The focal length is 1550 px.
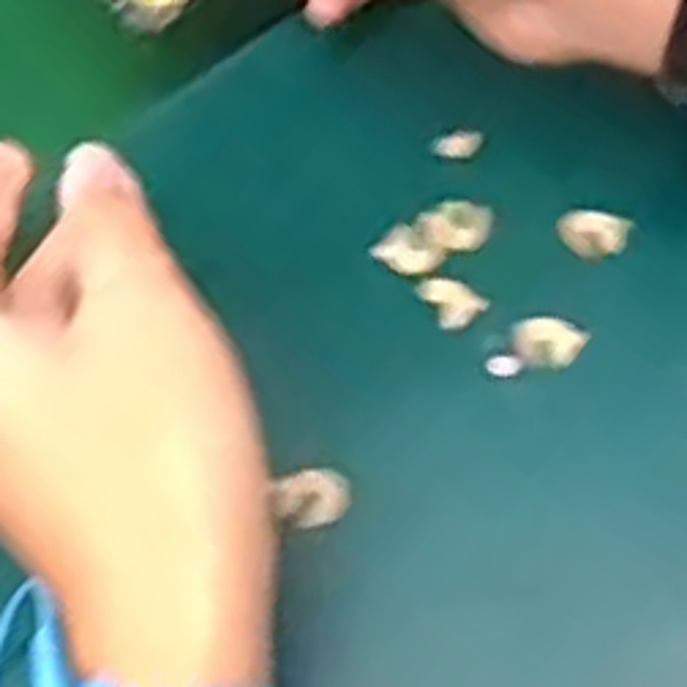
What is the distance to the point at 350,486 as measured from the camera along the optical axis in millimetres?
462

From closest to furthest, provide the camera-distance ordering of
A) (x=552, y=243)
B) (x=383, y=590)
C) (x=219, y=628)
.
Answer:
(x=219, y=628) < (x=383, y=590) < (x=552, y=243)

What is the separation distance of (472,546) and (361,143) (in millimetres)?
144

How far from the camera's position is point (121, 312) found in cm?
38.6

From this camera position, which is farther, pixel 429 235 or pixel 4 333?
pixel 429 235

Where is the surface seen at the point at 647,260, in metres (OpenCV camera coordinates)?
(0.097, -0.026, 0.488)

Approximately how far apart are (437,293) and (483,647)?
11.4cm

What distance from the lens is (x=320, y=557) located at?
453mm

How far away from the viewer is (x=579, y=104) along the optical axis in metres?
0.51

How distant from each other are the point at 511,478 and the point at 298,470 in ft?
0.21

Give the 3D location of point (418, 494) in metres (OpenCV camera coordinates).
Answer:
(0.022, 0.044, 0.460)

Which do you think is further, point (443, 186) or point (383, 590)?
point (443, 186)

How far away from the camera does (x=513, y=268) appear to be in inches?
19.38

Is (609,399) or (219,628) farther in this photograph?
(609,399)

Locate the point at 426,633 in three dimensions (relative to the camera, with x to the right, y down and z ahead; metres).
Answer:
(0.024, 0.081, 0.441)

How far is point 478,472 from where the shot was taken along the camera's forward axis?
1.514 ft

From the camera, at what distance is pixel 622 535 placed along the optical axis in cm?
44.9

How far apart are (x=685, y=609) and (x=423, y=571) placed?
2.95 inches

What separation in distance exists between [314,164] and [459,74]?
5.9cm

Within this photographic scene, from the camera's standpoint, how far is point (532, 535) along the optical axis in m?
0.45

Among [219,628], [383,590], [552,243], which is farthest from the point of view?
[552,243]

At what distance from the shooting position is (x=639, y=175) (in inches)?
19.50

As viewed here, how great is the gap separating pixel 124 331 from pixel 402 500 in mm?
115
